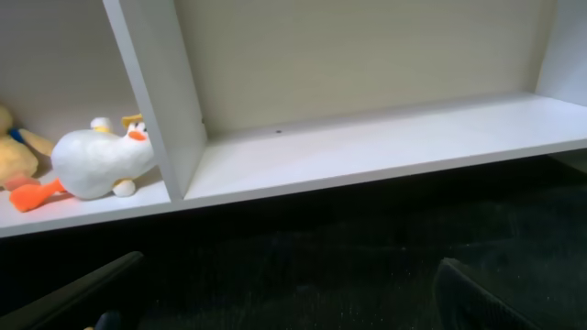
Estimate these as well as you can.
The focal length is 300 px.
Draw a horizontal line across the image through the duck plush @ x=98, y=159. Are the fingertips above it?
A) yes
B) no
B
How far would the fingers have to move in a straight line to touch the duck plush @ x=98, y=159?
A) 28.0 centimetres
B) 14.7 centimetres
A
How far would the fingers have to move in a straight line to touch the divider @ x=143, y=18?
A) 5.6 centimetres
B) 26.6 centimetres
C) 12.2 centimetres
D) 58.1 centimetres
B
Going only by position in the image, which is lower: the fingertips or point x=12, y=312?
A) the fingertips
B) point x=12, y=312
B
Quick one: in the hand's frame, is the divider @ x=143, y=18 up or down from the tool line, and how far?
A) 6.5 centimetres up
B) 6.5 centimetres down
A
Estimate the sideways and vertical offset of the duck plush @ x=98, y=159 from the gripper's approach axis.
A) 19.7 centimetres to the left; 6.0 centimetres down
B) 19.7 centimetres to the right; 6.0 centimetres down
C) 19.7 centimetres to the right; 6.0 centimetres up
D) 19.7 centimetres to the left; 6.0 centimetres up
A
